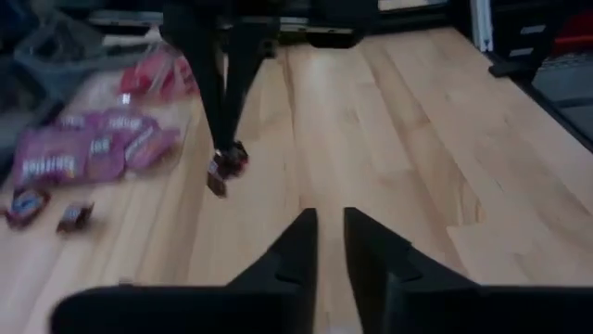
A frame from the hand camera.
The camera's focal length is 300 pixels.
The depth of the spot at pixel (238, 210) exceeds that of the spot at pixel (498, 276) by 74 mm.
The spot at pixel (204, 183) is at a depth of 360 mm.
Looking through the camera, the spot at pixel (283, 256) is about 69 mm away.
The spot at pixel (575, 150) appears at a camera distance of 341 mm.
